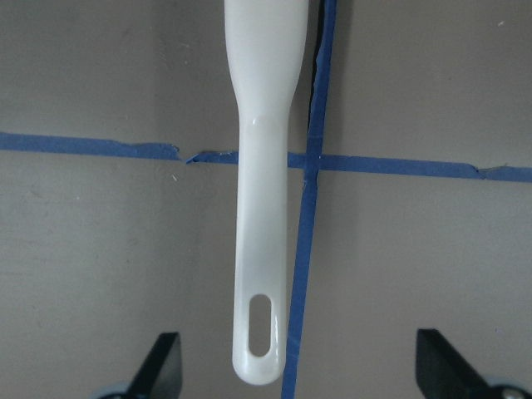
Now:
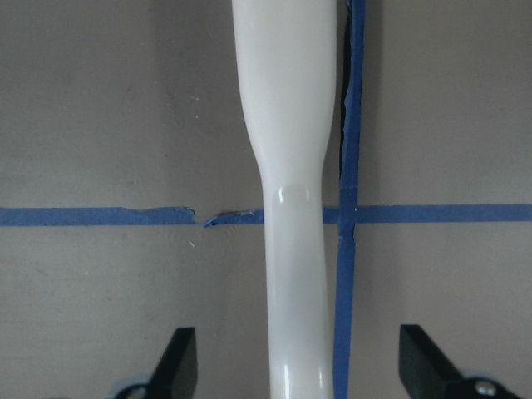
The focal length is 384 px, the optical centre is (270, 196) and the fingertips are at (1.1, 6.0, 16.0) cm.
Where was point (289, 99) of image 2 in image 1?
[266, 44]
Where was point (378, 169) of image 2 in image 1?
[341, 123]
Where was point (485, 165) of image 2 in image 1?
[433, 126]
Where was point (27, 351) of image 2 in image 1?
[18, 267]
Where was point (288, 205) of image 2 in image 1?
[259, 134]
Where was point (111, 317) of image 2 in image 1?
[98, 240]
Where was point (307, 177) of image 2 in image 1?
[277, 110]
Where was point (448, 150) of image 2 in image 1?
[402, 110]
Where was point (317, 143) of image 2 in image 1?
[287, 84]
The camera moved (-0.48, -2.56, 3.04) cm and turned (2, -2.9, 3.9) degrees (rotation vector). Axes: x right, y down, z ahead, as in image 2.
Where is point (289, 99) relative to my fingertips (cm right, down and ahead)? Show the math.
In image 1: (266, 44)
Lens distortion: small
With the camera's turn undone = (266, 44) rotated by (-2, 2.9, -3.9) degrees = (276, 59)
Parallax in y = 59 - 99 = -40 px
Pixels from centre = 59 - 196 = -137 px
Depth = (focal length × move down - pixels from centre × move ahead) / parallax = (384 × (-2.56) - (-137) × 3.04) / (-40) = (-983.04 - (-416.48)) / (-40) = -566.56 / (-40) = 14.2 cm
Right of the camera = (x - centre x) × depth / focal length = (289 - 270) × 14.2 / 384 = 0.7 cm
Down from the camera = (y - centre y) × depth / focal length = (99 - 196) × 14.2 / 384 = -3.6 cm
From the fingertips = (right, down, depth) - fingertips = (0.7, -3.6, 14.2) - (1.1, 6.0, 16.0) = (-0.4, -9.6, -1.8) cm
Would closing now pinch that exact spot? no
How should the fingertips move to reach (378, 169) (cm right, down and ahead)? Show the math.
In image 1: (341, 123)
Lens distortion: small
With the camera's turn undone = (341, 123) rotated by (-2, 2.9, -3.9) degrees = (356, 131)
Parallax in y = 131 - 169 = -38 px
Pixels from centre = 131 - 196 = -65 px
Depth = (focal length × move down - pixels from centre × move ahead) / parallax = (384 × (-2.56) - (-65) × 3.04) / (-38) = (-983.04 - (-197.6)) / (-38) = -785.44 / (-38) = 20.7 cm
Right of the camera = (x - centre x) × depth / focal length = (378 - 270) × 20.7 / 384 = 5.8 cm
Down from the camera = (y - centre y) × depth / focal length = (169 - 196) × 20.7 / 384 = -1.5 cm
From the fingertips = (right, down, depth) - fingertips = (5.8, -1.5, 20.7) - (1.1, 6.0, 16.0) = (4.7, -7.5, 4.7) cm
Would closing now pinch that exact spot? no
